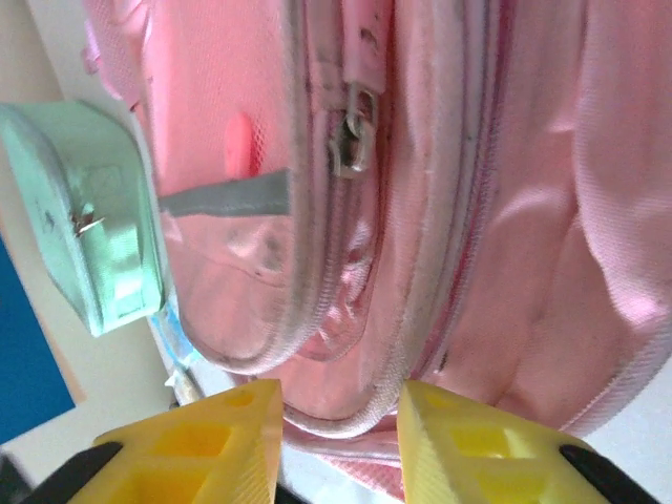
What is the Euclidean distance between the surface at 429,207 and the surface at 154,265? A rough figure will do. 19 in
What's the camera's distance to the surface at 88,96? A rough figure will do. 20 in
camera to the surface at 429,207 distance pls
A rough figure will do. 3 in
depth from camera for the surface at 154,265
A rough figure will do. 20 in
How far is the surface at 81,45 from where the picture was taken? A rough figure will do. 19 in
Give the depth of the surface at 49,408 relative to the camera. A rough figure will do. 24 in
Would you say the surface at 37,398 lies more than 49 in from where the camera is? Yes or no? no
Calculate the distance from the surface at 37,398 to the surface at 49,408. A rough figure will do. 1 in
